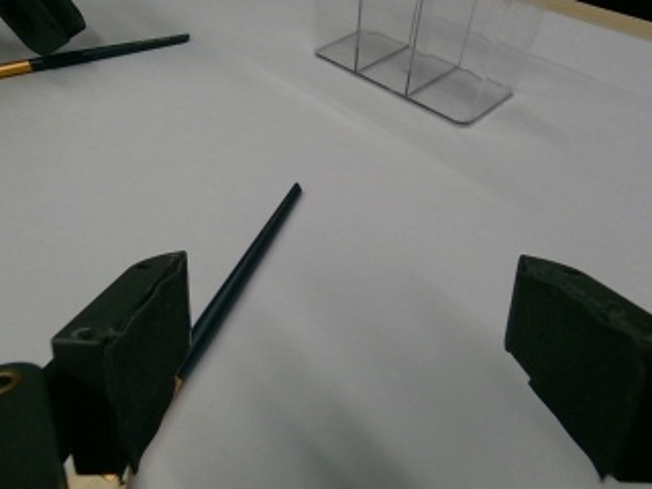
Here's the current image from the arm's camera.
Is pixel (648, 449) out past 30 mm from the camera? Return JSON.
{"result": true}
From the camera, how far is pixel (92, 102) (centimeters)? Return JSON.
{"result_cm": 27.6}
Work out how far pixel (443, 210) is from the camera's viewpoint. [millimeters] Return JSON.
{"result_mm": 211}
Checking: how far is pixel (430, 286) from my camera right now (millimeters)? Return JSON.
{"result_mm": 182}
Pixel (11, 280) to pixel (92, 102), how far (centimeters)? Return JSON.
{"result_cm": 14.1}
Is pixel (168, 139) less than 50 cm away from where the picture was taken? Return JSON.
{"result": true}
